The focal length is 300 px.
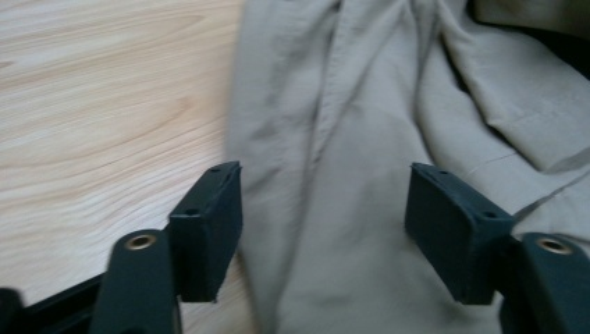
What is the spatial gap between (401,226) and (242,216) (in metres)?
0.052

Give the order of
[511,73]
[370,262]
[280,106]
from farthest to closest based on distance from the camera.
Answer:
[511,73] > [280,106] > [370,262]

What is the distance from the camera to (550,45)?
0.588ft

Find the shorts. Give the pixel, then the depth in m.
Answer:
(362, 139), 0.125 m

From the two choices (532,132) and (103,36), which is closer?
(532,132)

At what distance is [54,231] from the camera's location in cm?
11.1

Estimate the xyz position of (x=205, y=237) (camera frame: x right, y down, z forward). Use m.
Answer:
(-0.020, 0.015, 0.067)

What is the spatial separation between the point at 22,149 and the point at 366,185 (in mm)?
143

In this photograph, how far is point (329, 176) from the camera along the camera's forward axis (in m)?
0.111

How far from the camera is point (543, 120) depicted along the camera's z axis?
14.1 cm

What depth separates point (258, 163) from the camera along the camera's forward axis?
112mm

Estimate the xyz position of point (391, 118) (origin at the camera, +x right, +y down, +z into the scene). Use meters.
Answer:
(0.042, -0.021, 0.133)

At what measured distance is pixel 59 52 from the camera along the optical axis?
0.157m

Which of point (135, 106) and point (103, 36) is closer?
point (135, 106)

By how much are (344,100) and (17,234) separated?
13.9 cm

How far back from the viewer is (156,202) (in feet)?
0.391

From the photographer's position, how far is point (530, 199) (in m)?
0.111

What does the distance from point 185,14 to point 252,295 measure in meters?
0.163
